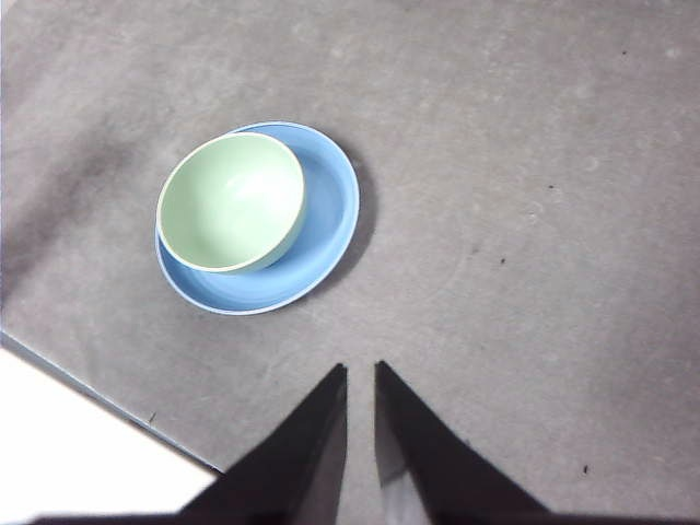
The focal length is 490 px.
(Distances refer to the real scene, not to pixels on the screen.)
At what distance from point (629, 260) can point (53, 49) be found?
0.727 m

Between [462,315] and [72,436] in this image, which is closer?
[462,315]

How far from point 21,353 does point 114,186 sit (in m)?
0.193

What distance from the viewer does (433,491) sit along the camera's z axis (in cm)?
7.0

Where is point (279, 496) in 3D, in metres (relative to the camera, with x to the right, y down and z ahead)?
(-0.011, 0.033, 0.070)

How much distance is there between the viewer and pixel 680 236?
0.396 metres

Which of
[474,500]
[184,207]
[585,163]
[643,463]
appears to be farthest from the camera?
[184,207]

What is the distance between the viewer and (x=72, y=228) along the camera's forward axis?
1.742 ft

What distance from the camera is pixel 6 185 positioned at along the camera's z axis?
0.576m

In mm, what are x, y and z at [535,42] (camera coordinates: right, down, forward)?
(176, -219, 495)

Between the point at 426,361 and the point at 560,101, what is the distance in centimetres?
27.5

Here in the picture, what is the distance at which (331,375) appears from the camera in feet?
0.365

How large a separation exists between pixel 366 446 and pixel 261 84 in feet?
1.303

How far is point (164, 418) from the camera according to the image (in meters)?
0.430

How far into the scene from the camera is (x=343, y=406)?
0.105m

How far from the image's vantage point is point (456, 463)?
7.7cm

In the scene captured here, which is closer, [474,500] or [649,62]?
[474,500]

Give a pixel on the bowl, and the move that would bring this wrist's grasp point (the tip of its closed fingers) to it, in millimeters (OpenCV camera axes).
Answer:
(231, 199), offset (-126, -90, 363)

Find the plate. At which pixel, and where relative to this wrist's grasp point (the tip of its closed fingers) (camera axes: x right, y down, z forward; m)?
[329,219], offset (-0.028, -0.069, 0.337)
